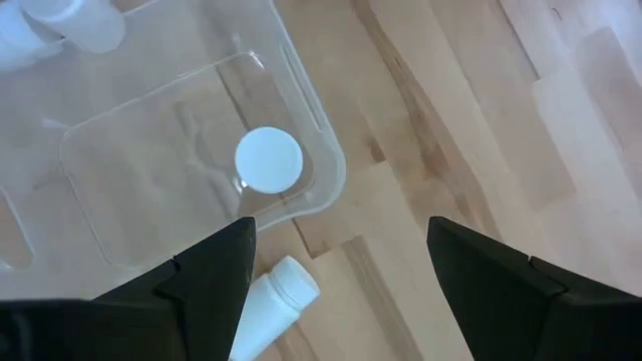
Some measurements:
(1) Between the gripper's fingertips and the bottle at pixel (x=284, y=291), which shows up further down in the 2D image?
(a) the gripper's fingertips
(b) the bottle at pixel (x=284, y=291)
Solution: b
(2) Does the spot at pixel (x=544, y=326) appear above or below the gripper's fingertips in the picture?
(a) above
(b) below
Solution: b
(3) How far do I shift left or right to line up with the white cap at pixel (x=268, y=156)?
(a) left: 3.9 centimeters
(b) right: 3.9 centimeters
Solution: a
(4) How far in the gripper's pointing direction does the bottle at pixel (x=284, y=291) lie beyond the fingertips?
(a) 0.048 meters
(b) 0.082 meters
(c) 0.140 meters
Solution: b
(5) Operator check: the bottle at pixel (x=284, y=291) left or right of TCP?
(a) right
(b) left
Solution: b
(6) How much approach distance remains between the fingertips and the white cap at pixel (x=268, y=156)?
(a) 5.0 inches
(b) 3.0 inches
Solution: b
